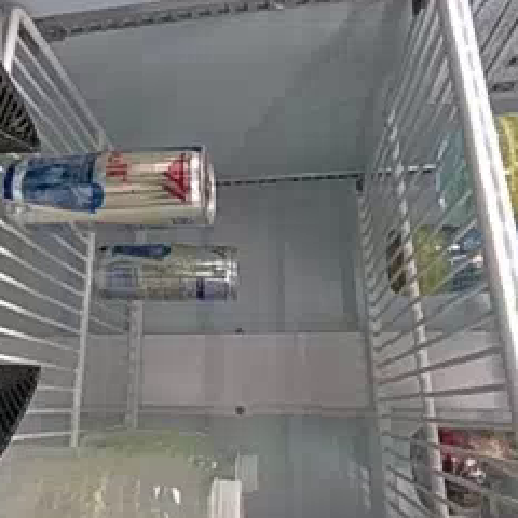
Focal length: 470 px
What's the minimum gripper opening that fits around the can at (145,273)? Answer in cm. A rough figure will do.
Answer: 5 cm.
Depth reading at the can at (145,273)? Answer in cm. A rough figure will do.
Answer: 43 cm.
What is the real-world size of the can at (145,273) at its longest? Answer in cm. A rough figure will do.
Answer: 13 cm.
